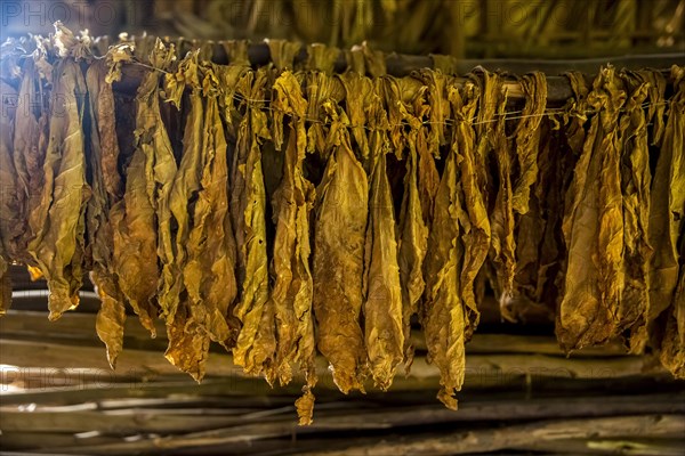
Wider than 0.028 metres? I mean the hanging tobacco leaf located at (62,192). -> yes
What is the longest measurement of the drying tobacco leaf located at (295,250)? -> 0.46 metres
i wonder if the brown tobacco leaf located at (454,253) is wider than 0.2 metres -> no
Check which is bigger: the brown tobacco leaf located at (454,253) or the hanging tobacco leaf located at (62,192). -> the brown tobacco leaf
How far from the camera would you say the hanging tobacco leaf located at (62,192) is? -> 1.32 metres
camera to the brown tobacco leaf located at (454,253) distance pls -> 1.38 metres
